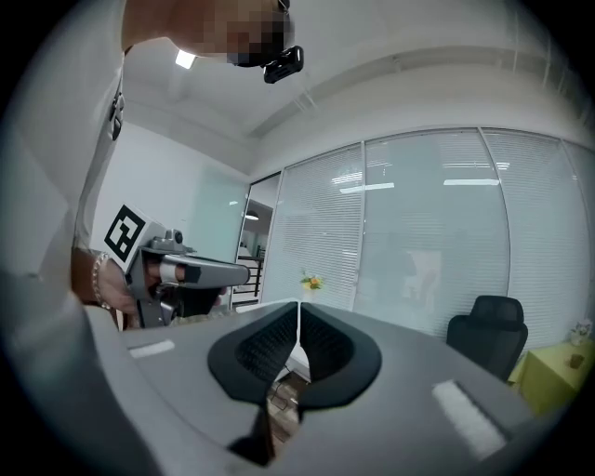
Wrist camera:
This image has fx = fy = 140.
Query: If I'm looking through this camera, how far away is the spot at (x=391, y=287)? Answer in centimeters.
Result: That's 81.3 cm.
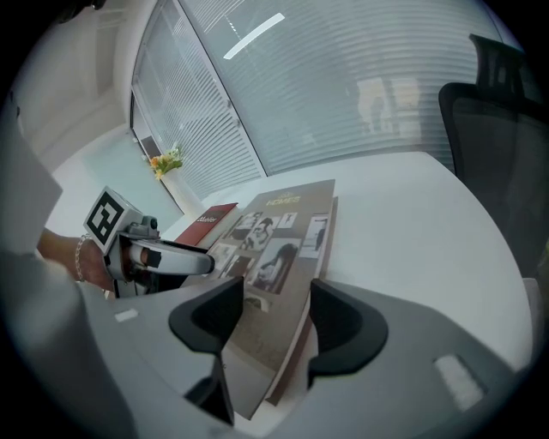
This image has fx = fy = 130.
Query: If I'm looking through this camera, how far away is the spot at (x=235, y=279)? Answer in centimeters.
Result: That's 8.4 cm.
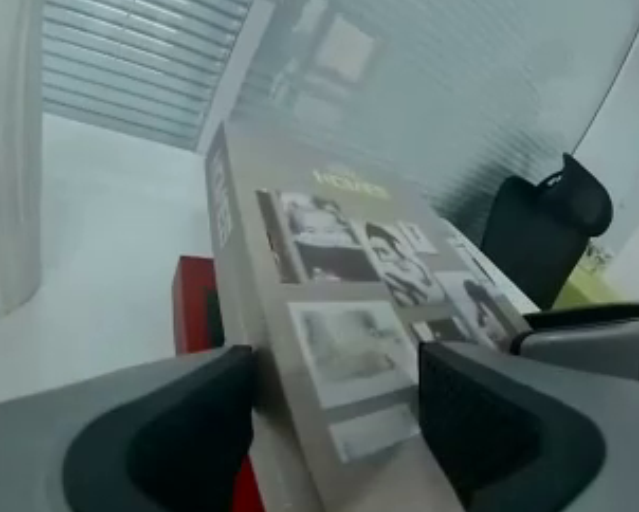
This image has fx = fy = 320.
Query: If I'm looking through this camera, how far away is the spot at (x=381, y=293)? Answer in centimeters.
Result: That's 12.3 cm.
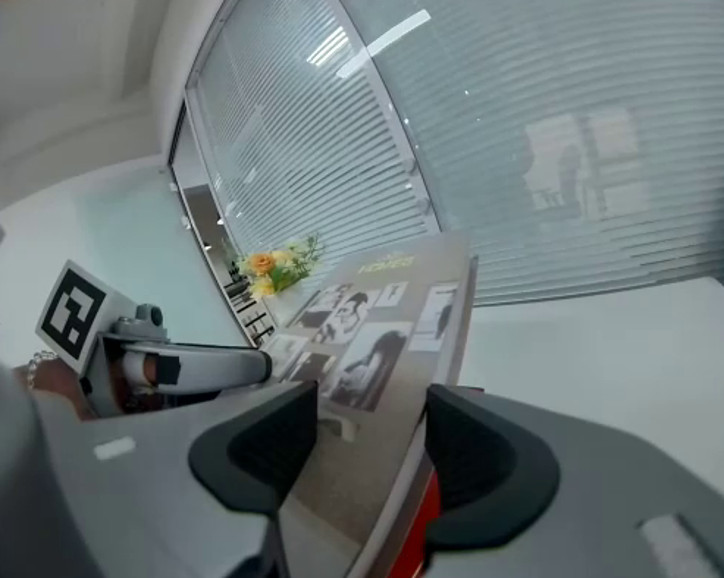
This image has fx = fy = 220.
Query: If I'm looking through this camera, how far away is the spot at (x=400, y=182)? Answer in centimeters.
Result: That's 50.8 cm.
